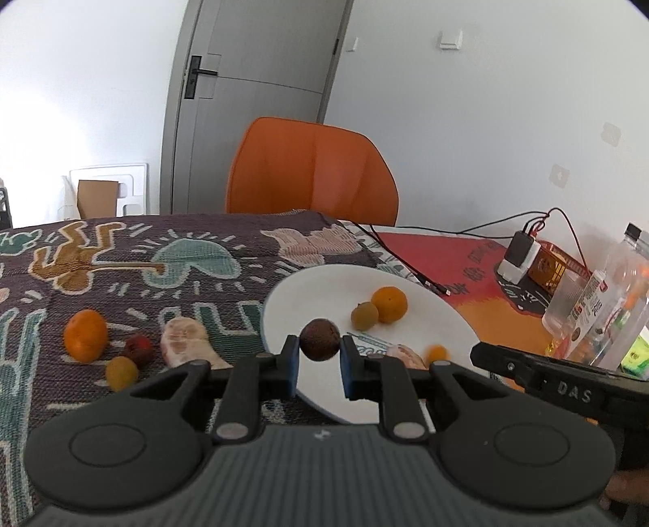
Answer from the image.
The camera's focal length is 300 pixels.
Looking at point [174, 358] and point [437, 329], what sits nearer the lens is point [174, 358].
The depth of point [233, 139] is 58 in.
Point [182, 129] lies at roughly 51 in from the camera.
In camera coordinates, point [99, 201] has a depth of 48 in.
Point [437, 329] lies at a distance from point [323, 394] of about 6 in.
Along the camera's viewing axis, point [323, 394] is 8 in out.
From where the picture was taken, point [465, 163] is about 34 in away.
